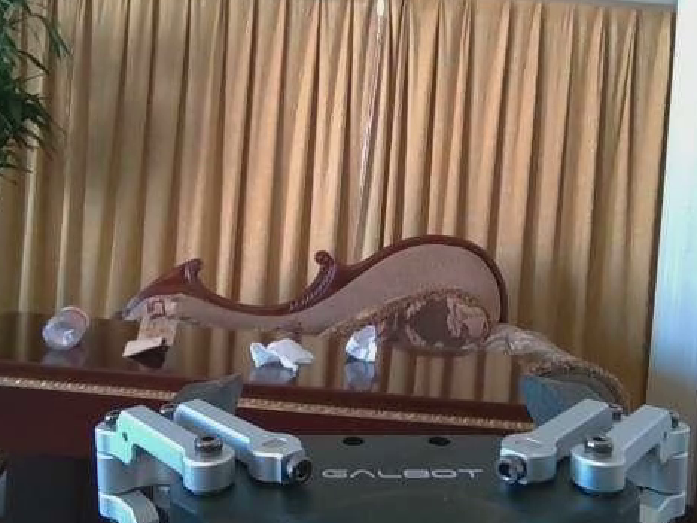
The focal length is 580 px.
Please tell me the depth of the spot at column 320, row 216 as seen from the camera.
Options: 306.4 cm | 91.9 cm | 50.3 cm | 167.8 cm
306.4 cm
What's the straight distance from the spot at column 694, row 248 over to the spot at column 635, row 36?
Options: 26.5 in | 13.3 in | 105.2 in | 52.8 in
52.8 in
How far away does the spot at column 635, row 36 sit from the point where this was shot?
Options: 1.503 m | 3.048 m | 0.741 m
3.048 m
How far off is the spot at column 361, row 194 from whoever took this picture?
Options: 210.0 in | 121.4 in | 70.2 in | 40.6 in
121.4 in
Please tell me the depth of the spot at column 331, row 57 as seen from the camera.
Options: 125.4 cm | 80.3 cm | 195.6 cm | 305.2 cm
305.2 cm
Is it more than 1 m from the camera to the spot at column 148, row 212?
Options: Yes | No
Yes
